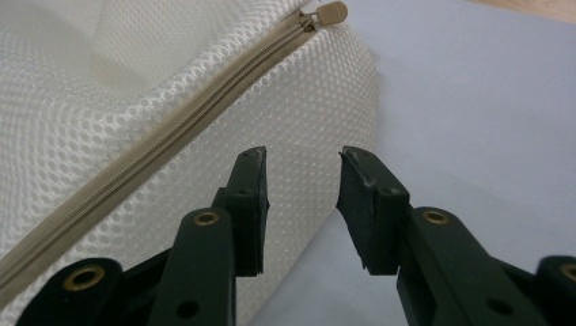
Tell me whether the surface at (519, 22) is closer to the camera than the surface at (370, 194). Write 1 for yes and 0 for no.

0

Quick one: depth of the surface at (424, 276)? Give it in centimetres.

6.0 centimetres

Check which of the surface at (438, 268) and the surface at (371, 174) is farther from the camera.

the surface at (371, 174)

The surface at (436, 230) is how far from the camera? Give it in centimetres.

6.7 centimetres

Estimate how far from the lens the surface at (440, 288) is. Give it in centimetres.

5.4 centimetres

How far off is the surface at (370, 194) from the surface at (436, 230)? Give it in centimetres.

1.7 centimetres

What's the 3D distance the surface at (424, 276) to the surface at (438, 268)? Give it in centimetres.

0.5 centimetres

